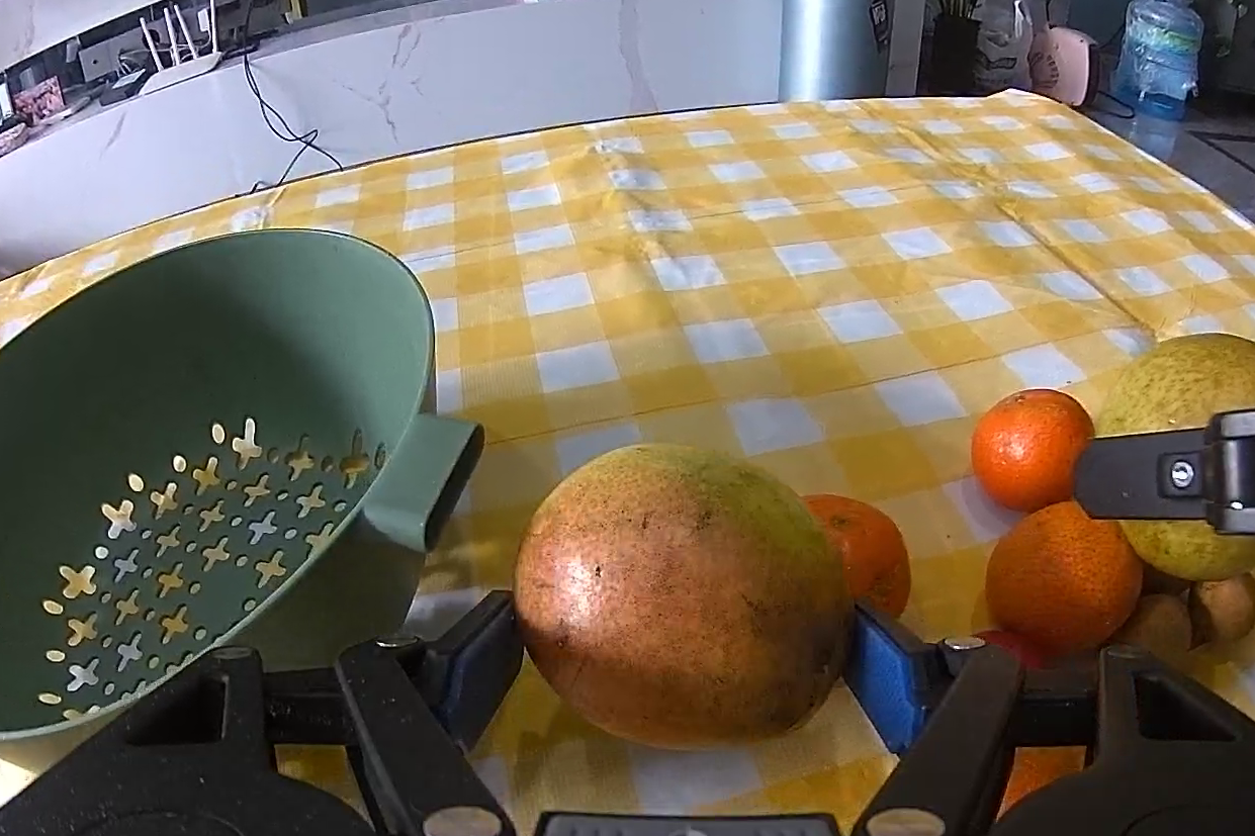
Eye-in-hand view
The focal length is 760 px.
So that the arms' paths don't cross, which object should the right-hand arm in the image handle, the reddish-green mango or the green colander?
The reddish-green mango
If a pointer moved straight across the picture from left to right, would it pass the green colander before the reddish-green mango?
Yes
If two balls were rolled at equal speed straight from the camera, one to the green colander and one to the reddish-green mango, which object would be hit later, the reddish-green mango or the green colander?
The green colander
If the lens is focused on the green colander, should I tell the photographer to turn the focus farther or nearer to sharpen the reddish-green mango?
Nearer
